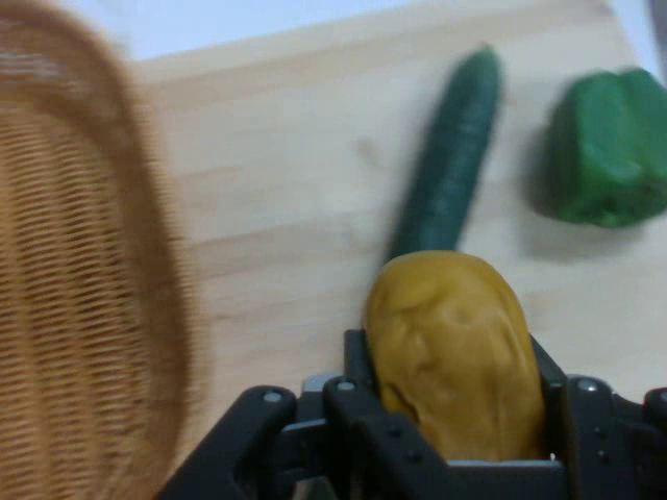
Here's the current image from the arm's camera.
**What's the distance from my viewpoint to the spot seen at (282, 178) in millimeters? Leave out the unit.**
389

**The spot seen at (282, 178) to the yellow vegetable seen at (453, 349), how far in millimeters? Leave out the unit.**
262

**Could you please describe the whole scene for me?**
A black gripper is holding a yellowish-brown, rounded object that looks like a potato above a pale wooden surface. A dark green cucumber and a green pepper lie on the surface, and part of a brown wicker basket is visible on the left.

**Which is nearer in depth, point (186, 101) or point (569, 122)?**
point (569, 122)

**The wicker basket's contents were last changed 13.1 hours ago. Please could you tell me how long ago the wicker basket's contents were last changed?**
13.1 hours ago

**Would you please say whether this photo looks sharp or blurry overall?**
Rather blurry overall

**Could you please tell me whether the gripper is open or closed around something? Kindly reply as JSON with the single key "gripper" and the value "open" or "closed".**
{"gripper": "closed"}

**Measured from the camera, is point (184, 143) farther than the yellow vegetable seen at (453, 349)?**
yep

